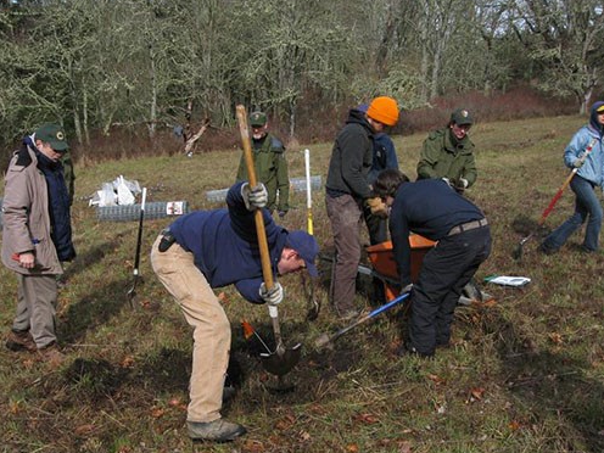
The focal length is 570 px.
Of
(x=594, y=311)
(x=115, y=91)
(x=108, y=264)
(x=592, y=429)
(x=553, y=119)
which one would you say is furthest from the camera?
(x=553, y=119)

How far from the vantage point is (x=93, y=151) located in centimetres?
2387

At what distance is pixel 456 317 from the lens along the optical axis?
538 cm

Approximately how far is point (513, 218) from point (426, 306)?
5.44m

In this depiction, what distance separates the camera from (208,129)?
26.0 m

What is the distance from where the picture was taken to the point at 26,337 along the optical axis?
5184 millimetres

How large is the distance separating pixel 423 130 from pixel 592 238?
2232 centimetres

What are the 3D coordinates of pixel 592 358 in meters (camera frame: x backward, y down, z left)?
(-4.80, 1.08, -2.36)

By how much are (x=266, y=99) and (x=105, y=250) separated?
69.0ft

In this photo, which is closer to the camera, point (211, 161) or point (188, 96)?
point (211, 161)

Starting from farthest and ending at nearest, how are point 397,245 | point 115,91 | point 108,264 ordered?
point 115,91, point 108,264, point 397,245

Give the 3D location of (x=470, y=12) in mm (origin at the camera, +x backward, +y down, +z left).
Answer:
(-38542, -14055, -11057)

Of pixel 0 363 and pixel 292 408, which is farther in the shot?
pixel 0 363

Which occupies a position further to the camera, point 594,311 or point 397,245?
point 594,311

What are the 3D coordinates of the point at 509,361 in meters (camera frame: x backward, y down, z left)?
(-4.81, 1.11, -1.70)

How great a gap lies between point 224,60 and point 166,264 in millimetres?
25135

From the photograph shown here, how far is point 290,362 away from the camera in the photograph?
4060 mm

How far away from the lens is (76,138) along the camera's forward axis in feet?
89.5

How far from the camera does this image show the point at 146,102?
26.7m

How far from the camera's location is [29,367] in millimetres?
4872

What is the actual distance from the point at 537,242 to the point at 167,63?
2225 cm

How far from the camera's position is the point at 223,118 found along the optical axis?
2773 cm

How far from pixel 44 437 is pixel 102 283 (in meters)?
3.56
